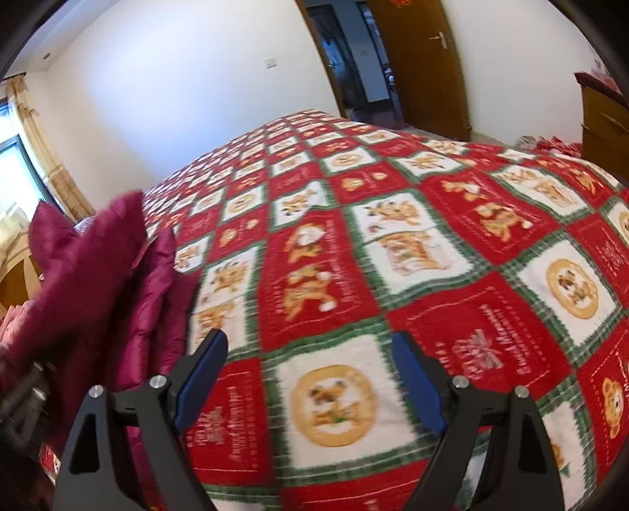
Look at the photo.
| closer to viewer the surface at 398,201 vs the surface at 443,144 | the surface at 398,201 |
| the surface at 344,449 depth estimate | 4.1 in |
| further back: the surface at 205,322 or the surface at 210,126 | the surface at 210,126 |
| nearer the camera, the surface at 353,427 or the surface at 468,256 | the surface at 353,427 |
